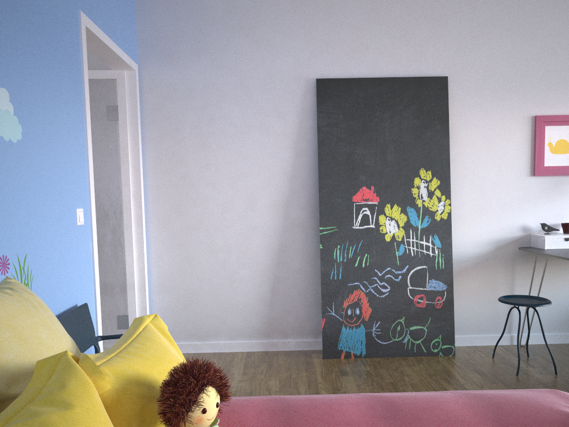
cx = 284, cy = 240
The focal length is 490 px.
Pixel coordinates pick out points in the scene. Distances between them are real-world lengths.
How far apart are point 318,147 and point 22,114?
6.80 ft

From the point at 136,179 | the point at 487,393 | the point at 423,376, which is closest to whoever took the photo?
the point at 487,393

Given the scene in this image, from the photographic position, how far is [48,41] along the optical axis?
2.15 metres

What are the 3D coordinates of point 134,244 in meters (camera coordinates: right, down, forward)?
(-1.09, 0.03, 3.58)

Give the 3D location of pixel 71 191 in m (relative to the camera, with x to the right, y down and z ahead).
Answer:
(-1.02, -0.24, 2.36)

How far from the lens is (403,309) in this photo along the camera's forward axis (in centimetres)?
354

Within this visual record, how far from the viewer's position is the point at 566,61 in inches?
142

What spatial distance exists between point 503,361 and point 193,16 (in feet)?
10.7

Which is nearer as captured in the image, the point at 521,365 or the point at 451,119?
the point at 521,365

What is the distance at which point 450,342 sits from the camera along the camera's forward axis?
140 inches

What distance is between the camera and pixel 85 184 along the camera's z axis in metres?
2.53

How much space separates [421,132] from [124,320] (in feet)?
8.39

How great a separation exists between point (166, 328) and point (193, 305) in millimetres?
2122

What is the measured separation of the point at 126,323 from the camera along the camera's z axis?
3603 millimetres

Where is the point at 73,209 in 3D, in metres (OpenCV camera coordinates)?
(-1.02, -0.15, 2.37)

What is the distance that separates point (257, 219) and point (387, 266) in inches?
39.8

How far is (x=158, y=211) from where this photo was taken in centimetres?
365

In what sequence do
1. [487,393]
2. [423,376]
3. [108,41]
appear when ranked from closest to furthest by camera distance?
[487,393] < [108,41] < [423,376]

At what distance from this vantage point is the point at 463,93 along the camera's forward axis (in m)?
3.61

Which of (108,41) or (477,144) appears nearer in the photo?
(108,41)

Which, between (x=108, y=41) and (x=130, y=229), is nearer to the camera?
(x=108, y=41)

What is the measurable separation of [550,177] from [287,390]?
2.51m

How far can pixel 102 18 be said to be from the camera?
2842mm
